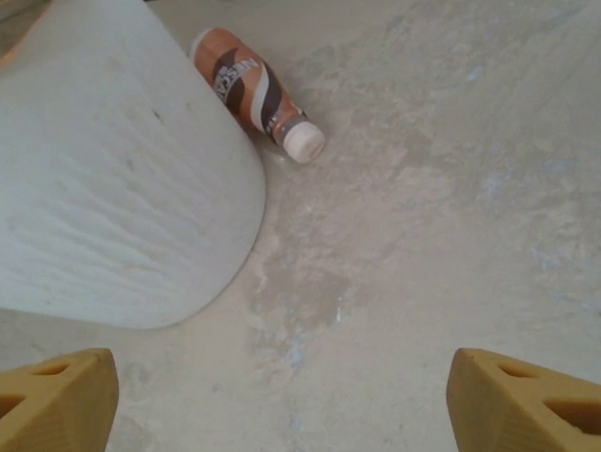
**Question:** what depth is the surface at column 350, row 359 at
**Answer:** 0.311 m.

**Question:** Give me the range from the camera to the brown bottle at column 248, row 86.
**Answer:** Maybe 0.382 m.

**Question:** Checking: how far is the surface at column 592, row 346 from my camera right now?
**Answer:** Close to 0.260 m.

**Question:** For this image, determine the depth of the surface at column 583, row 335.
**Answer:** The camera is 0.264 m from the surface at column 583, row 335.

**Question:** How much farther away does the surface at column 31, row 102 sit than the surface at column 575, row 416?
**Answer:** It's 0.100 m deeper.

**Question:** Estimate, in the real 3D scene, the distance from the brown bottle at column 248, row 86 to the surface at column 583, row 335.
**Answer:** ~0.301 m

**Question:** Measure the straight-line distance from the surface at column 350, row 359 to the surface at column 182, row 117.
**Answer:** 0.195 m or so.

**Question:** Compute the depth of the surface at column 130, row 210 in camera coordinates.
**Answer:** Roughly 0.242 m from the viewpoint.

